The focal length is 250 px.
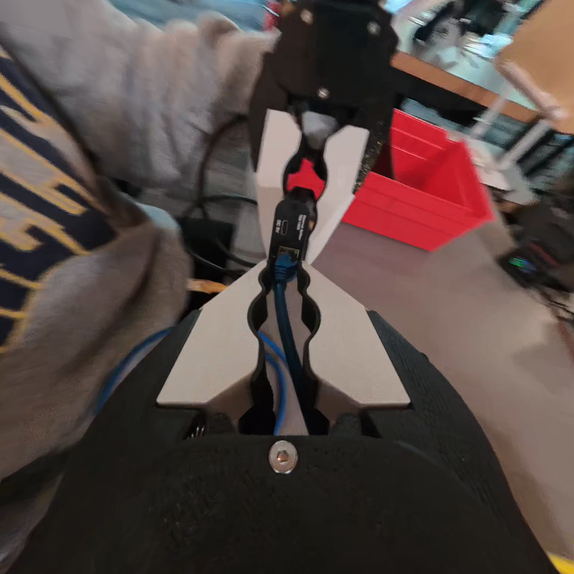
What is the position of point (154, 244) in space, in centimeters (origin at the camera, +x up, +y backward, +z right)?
(5.5, -31.1, -16.8)

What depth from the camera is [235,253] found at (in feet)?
1.065

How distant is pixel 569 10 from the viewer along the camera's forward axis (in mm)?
502

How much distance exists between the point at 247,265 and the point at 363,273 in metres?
0.174

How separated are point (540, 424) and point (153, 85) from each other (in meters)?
0.613

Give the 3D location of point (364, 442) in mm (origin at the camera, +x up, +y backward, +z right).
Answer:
(-33, -53, 16)

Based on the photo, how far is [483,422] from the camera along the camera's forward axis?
0.316 meters

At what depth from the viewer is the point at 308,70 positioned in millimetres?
151

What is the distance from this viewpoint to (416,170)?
51.2cm

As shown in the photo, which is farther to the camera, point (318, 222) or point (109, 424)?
point (318, 222)

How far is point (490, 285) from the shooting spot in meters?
0.444

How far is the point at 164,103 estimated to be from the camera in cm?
24.3

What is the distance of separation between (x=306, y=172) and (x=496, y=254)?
429 millimetres

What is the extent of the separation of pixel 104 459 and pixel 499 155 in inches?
41.66

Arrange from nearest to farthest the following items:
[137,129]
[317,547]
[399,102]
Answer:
[317,547] → [137,129] → [399,102]

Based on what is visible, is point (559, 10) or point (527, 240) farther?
point (559, 10)

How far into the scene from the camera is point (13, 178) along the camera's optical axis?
0.154 metres

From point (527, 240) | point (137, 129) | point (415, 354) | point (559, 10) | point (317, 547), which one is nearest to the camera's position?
point (317, 547)

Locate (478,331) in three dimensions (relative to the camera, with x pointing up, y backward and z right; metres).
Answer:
(-0.068, -0.385, 0.294)

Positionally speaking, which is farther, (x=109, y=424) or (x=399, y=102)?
(x=399, y=102)

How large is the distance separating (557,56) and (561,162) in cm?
291.0

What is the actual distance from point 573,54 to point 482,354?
634 mm

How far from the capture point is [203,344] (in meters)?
0.081
